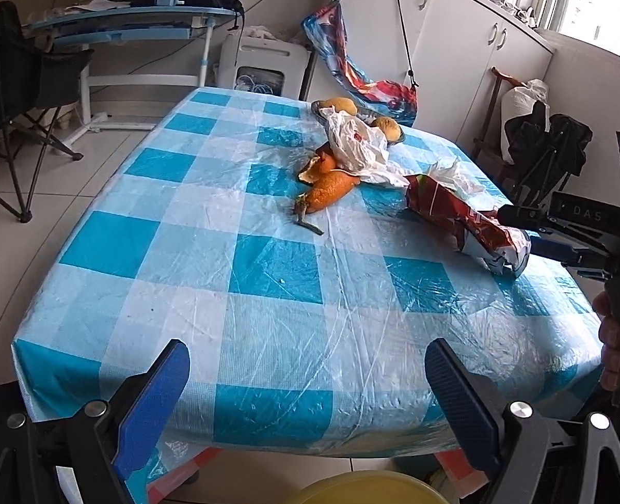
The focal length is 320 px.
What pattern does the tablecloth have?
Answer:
It has a blue and white checked pattern.
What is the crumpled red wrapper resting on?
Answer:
The table with the checked cover
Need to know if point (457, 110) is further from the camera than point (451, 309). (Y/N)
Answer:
Y
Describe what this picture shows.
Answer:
Peels, crumpled tissue and a shiny wrapper lie on a covered table in a room, with gripper jaws in front and another gripper reaching in from the right.
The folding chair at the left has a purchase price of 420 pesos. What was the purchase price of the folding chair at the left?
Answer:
420 pesos
